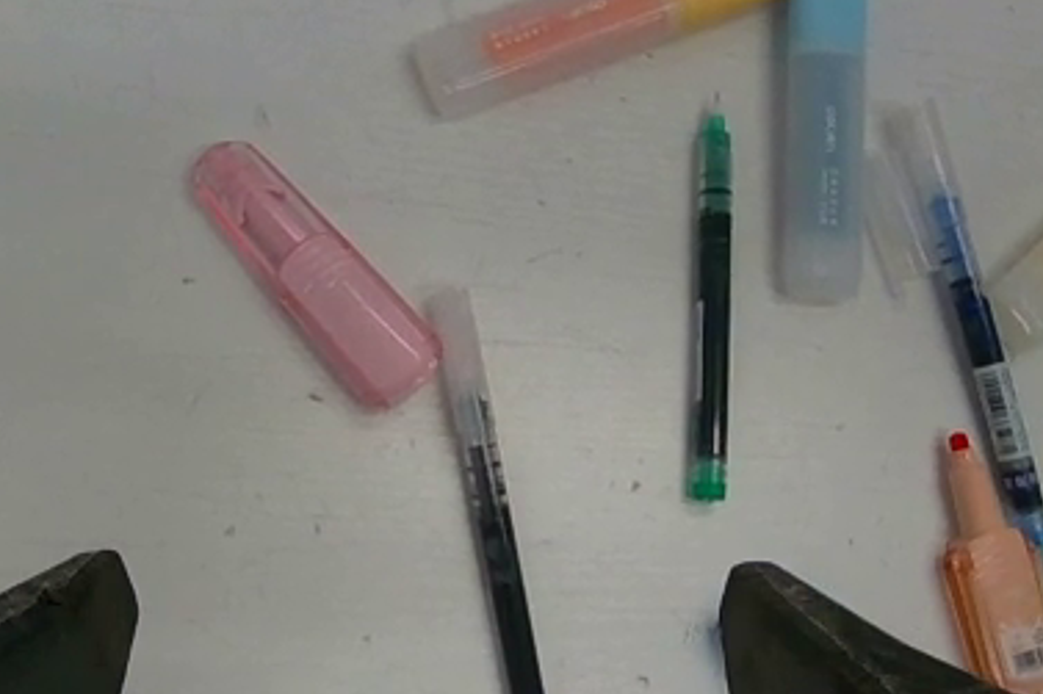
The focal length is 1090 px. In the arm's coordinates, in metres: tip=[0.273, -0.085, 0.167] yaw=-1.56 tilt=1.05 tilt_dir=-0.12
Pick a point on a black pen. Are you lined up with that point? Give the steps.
Black pen: pixel (466, 380)
Going straight down, the gripper lands at: (325, 605)
Offset right in the image: about 0.037 m
Offset up in the image: about 0.062 m
Image right, in the arm's axes = (cos(yaw), sin(yaw)) = (cos(-1.56), sin(-1.56)) = (0.011, -1.000)
Image up, in the arm's axes = (-sin(yaw), cos(yaw)) = (1.000, 0.011)
Move = offset right * image right + offset up * image up = 0.037 * (0.011, -1.000) + 0.062 * (1.000, 0.011) = (0.062, -0.036) m
Goal = tip + move = (0.273, -0.085) + (0.062, -0.036) = (0.335, -0.121) m
Length of the move = sqrt(0.062^2 + (-0.036)^2) = 0.072 m
Lined up (within 0.02 m)? 0.072 >= 0.02, so no
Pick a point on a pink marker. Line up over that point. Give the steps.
Pink marker: pixel (374, 341)
Going straight down, the gripper lands at: (325, 605)
Offset right in the image: about 0.010 m
Offset up in the image: about 0.069 m
Image right, in the arm's axes = (cos(yaw), sin(yaw)) = (cos(-1.56), sin(-1.56)) = (0.011, -1.000)
Image up, in the arm's axes = (-sin(yaw), cos(yaw)) = (1.000, 0.011)
Move = offset right * image right + offset up * image up = 0.010 * (0.011, -1.000) + 0.069 * (1.000, 0.011) = (0.069, -0.009) m
Goal = tip + move = (0.273, -0.085) + (0.069, -0.009) = (0.342, -0.094) m
Length of the move = sqrt(0.069^2 + (-0.009)^2) = 0.070 m
Lined up already (within 0.02 m)? 0.070 >= 0.02, so no
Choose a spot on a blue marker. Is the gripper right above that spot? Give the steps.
Blue marker: pixel (914, 131)
Going straight down, the gripper lands at: (325, 605)
Offset right in the image: about 0.181 m
Offset up in the image: about 0.149 m
Image right, in the arm's axes = (cos(yaw), sin(yaw)) = (cos(-1.56), sin(-1.56)) = (0.011, -1.000)
Image up, in the arm's axes = (-sin(yaw), cos(yaw)) = (1.000, 0.011)
Move = offset right * image right + offset up * image up = 0.181 * (0.011, -1.000) + 0.149 * (1.000, 0.011) = (0.151, -0.179) m
Goal = tip + move = (0.273, -0.085) + (0.151, -0.179) = (0.424, -0.264) m
Length of the move = sqrt(0.151^2 + (-0.179)^2) = 0.234 m
Lined up (within 0.02 m)? 0.234 >= 0.02, so no
